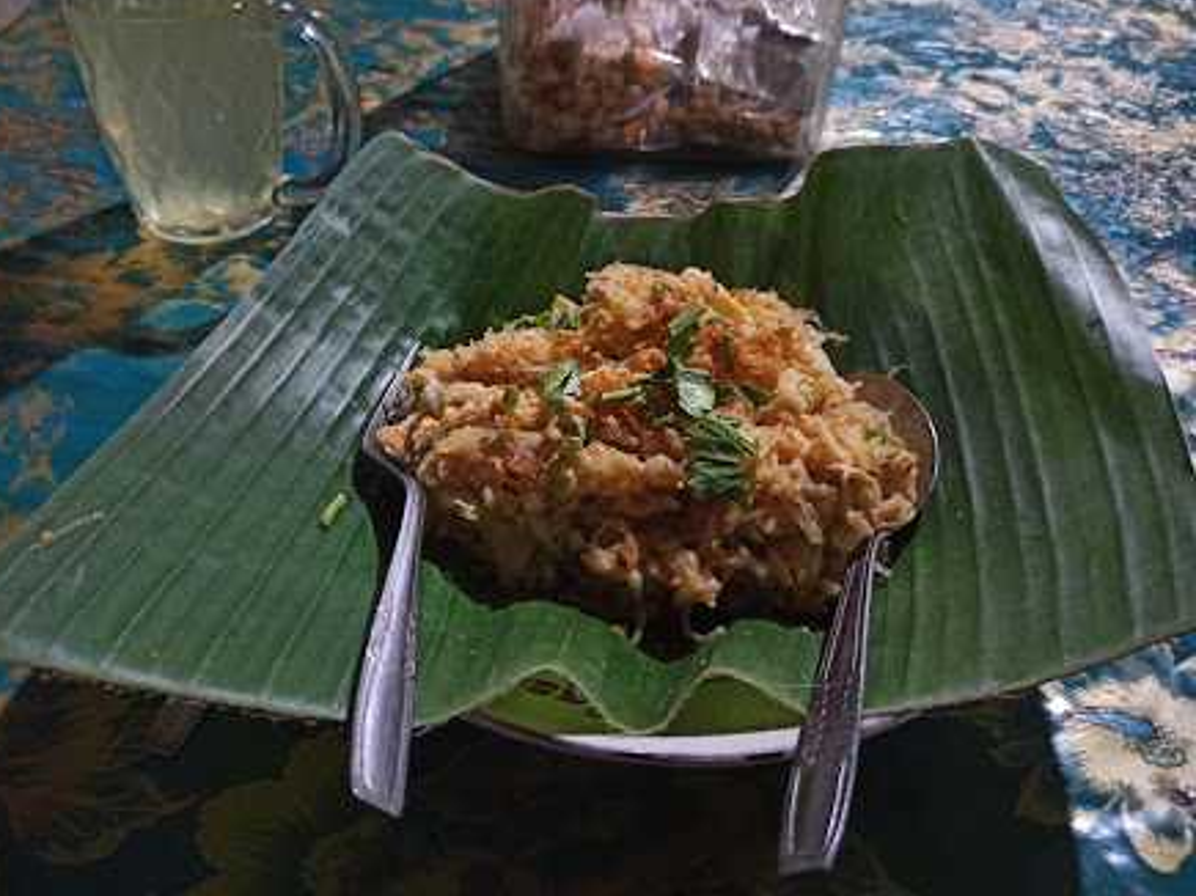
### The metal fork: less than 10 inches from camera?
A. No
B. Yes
A

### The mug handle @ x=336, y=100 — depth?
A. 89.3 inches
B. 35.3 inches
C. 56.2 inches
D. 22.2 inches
B

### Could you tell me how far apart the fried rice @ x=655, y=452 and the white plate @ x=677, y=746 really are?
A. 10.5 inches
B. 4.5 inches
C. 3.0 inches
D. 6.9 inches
B

